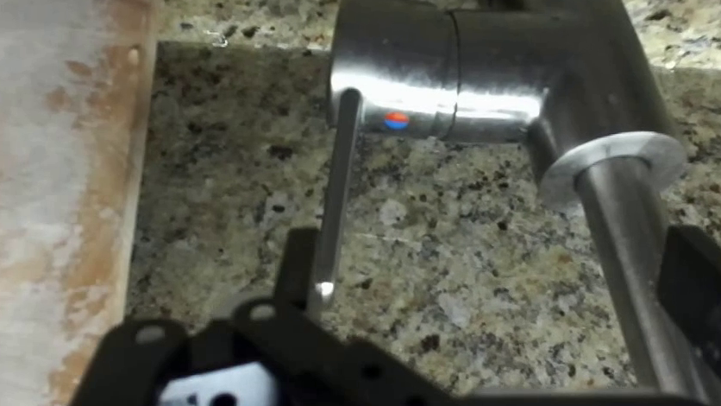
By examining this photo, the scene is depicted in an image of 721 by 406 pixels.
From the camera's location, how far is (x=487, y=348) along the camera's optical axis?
0.226 meters

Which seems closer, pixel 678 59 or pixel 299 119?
pixel 299 119

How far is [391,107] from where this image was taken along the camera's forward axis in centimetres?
20.7

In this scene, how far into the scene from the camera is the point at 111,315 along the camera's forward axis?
14.7cm

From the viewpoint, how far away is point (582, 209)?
0.730 ft

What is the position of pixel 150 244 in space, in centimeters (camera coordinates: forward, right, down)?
(23.5, -7.7, 1.5)

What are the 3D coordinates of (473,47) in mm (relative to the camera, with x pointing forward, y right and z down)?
(206, 37, -51)

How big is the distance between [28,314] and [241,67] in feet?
0.532

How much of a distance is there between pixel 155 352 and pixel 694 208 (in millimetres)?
245

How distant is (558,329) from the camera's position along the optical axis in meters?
0.233

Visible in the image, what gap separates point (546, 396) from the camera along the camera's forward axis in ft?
0.320

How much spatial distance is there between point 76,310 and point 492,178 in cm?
17.3

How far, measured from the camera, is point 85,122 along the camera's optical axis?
16.1 cm

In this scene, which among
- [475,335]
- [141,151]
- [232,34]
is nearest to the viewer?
[141,151]

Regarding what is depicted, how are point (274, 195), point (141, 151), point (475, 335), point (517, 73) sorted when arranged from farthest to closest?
point (274, 195) > point (475, 335) > point (517, 73) > point (141, 151)

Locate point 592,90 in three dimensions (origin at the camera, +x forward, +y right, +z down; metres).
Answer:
(0.205, 0.076, -0.037)

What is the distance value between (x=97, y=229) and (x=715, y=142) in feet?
0.888

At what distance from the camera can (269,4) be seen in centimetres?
26.9

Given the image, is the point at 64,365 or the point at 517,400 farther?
the point at 64,365

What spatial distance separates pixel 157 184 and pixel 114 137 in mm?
89

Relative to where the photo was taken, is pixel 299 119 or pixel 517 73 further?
pixel 299 119

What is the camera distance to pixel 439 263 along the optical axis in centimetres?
24.2

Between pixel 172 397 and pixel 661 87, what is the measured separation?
285mm
